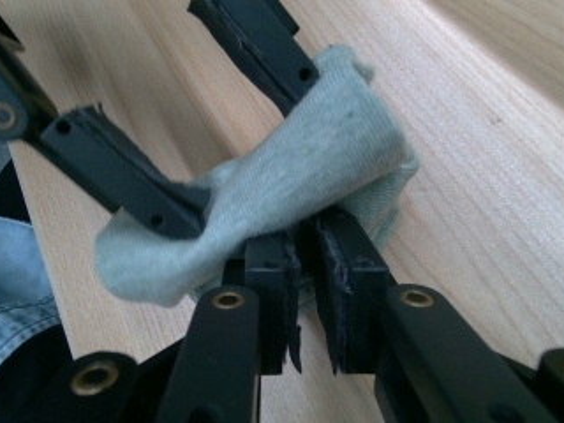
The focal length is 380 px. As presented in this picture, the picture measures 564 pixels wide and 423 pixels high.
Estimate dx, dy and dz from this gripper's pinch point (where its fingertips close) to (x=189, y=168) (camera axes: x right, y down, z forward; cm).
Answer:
(-3.8, -2.5, 2.9)

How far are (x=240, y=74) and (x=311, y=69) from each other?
72mm

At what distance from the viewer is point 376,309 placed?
2.57 inches

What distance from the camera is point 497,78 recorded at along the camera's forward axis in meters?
0.123

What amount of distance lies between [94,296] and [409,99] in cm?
12.9

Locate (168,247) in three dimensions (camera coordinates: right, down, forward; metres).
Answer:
(-0.026, 0.008, 0.085)

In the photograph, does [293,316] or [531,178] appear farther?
[531,178]

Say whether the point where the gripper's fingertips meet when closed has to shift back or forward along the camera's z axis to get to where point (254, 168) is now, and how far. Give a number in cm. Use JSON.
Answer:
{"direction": "back", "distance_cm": 3.8}

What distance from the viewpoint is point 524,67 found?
122 millimetres

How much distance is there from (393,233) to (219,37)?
0.239ft

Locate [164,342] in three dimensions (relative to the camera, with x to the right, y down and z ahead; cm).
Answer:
(-3.8, 4.3, 12.3)

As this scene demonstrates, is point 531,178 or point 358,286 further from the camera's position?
point 531,178

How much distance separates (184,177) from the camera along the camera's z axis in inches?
5.53

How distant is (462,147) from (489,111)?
0.046 feet

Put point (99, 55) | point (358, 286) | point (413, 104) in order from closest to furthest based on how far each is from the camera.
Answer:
point (358, 286)
point (413, 104)
point (99, 55)

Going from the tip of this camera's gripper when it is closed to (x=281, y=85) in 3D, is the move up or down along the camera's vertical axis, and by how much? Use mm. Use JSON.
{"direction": "up", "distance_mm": 37}

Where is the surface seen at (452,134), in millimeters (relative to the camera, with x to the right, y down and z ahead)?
(53, -24, 121)

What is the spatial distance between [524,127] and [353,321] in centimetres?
9.0

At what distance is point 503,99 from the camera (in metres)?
0.120

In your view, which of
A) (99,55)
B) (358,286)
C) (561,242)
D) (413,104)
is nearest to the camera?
(358,286)

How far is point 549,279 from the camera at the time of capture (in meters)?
0.103

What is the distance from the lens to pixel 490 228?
0.110m

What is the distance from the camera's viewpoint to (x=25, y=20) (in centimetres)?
19.7

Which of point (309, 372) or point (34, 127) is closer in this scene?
point (34, 127)

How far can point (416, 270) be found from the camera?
4.38 inches

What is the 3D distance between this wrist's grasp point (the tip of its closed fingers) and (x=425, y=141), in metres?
0.052
